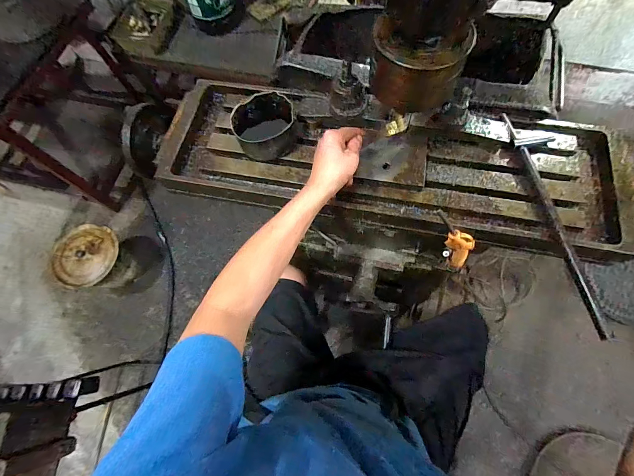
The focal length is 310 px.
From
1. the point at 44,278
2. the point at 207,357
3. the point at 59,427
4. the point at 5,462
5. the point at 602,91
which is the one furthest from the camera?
the point at 602,91

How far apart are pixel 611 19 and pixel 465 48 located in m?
1.56

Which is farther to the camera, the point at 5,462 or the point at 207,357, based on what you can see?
the point at 5,462

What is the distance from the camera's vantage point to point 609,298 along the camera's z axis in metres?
1.29

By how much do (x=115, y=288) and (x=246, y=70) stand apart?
115.4cm

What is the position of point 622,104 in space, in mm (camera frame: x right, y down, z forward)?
(1583, -694, 1588)

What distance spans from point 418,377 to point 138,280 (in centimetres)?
132.4

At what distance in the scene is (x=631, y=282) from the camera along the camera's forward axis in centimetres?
125.4

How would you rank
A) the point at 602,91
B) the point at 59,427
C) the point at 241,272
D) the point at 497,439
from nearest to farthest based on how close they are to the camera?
the point at 241,272, the point at 59,427, the point at 497,439, the point at 602,91

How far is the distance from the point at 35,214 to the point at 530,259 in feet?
7.81

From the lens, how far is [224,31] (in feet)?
4.19

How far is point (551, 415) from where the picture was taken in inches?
46.84

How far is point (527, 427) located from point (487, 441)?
0.540ft

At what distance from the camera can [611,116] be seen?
5.317 ft

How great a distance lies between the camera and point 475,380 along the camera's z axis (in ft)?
1.96

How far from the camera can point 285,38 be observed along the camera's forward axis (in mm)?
738

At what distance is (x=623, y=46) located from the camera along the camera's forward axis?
54.03 inches

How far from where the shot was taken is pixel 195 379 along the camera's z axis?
0.26 meters

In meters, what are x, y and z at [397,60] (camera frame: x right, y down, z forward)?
(0.102, -0.224, 0.387)

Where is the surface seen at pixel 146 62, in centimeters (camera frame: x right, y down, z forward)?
(-78.1, -80.4, 140.3)

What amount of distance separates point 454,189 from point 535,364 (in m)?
1.19

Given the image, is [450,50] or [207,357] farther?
[450,50]

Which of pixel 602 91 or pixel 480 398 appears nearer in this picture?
pixel 480 398
